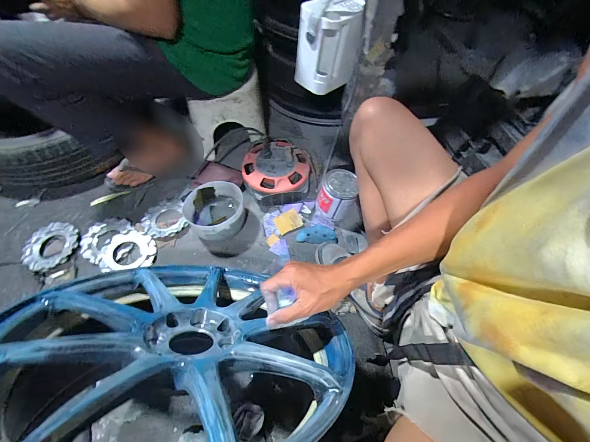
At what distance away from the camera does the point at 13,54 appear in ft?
1.570

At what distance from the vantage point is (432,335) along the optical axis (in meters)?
0.354

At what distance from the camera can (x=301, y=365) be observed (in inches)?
12.29

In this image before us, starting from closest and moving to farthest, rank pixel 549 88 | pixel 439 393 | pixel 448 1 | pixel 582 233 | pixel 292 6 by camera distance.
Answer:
pixel 582 233, pixel 439 393, pixel 292 6, pixel 549 88, pixel 448 1

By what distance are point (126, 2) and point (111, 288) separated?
0.525 meters

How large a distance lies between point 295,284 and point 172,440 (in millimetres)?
453

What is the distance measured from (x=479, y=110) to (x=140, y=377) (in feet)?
2.887

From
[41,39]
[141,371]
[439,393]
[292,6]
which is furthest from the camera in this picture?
[292,6]

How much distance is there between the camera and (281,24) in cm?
77.1

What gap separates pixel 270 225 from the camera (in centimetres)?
79.1

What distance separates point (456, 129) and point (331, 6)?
445 mm

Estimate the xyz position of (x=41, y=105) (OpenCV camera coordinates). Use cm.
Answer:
(-53.0, -24.2, 56.8)

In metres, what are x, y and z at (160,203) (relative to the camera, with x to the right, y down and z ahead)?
(-0.402, -0.052, 0.813)

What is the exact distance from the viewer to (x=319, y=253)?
2.403 feet

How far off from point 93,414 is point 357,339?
0.535m

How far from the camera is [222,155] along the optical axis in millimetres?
923

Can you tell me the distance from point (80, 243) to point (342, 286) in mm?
736

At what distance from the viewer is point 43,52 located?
50.1 cm

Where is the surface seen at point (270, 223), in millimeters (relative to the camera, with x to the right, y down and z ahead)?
(-73, 8, 793)

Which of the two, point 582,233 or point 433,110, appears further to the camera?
point 433,110

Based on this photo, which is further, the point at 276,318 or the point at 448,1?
the point at 448,1

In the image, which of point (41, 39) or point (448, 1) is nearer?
point (41, 39)

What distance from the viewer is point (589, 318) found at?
169 millimetres
